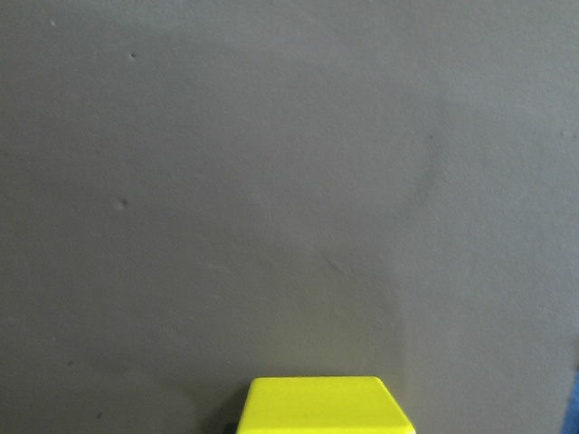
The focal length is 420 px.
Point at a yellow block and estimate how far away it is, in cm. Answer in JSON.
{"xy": [290, 404], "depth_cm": 13.8}
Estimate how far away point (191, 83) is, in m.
0.182
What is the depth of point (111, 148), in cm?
18.3
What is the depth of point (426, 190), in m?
0.170
